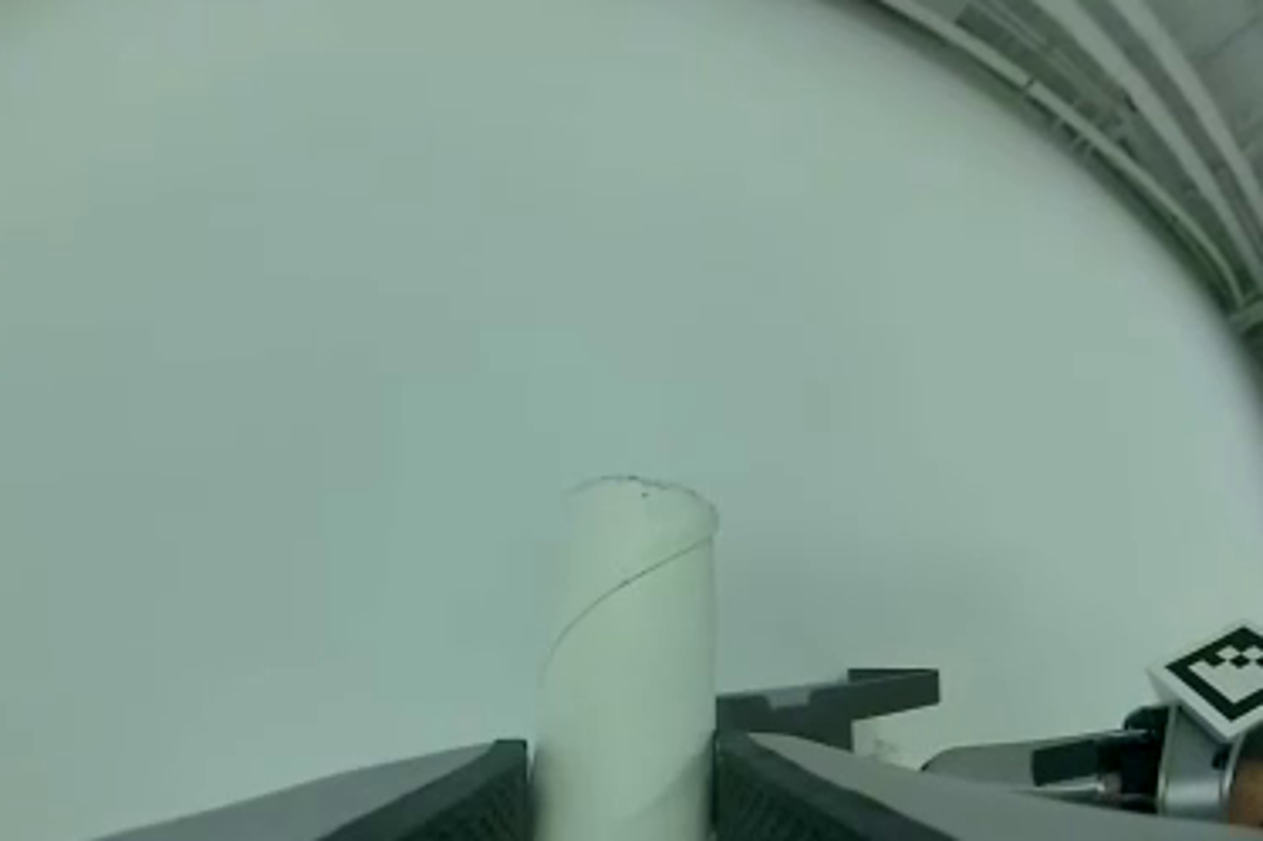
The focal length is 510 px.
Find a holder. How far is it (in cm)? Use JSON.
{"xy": [842, 707], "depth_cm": 24.8}
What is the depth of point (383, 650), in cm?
28.2
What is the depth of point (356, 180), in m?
0.376
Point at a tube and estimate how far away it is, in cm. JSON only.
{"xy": [623, 714], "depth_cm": 10.8}
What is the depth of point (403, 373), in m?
0.338
